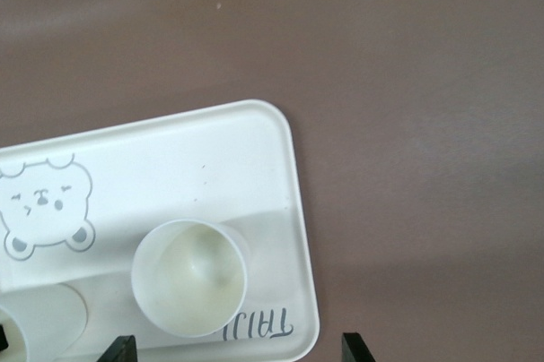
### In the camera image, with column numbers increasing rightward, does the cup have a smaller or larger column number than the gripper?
smaller

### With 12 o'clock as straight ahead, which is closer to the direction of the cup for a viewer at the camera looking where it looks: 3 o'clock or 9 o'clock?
9 o'clock

